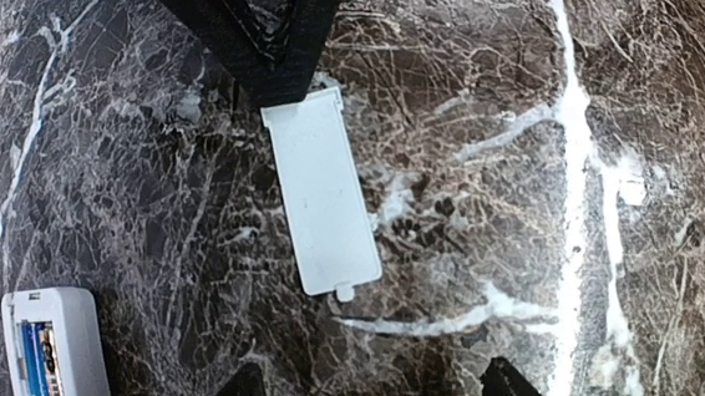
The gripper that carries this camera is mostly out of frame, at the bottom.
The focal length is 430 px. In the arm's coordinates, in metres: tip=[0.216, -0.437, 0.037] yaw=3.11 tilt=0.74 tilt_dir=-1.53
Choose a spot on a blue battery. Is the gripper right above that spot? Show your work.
Blue battery: at (34, 356)
Spot straight below the gripper: (381, 366)
Error right in the picture ≈ -0.116 m
Error up in the picture ≈ -0.009 m (as if seen from straight overhead; perspective puts the point's pixel above the landing spot)
Picture right, in the arm's axes = (cos(yaw), sin(yaw)) = (cos(3.11), sin(3.11)) = (-1.000, 0.032)
Picture up, in the arm's axes = (-sin(yaw), cos(yaw)) = (-0.032, -1.000)
Move = error right * picture right + error up * picture up = -0.116 * (-1.000, 0.032) + (-0.009) * (-0.032, -1.000) = (0.116, 0.005) m
Goal = tip + move = (0.216, -0.437) + (0.116, 0.005) = (0.332, -0.432) m
Distance to move = sqrt(0.116^2 + 0.005^2) = 0.116 m
Lined up (within 0.02 m)? 0.116 >= 0.02, so no
